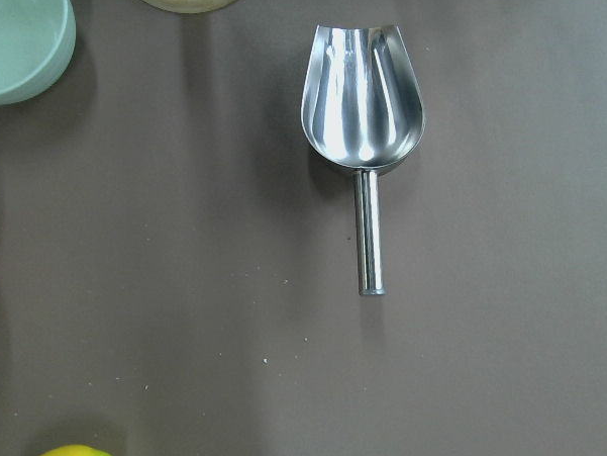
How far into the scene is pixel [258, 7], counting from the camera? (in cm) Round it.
42
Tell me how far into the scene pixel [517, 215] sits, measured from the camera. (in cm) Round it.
39
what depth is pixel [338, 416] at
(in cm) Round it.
37
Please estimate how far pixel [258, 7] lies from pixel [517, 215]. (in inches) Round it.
11
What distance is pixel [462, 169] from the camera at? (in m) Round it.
0.40
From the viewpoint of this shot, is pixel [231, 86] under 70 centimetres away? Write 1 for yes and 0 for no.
1
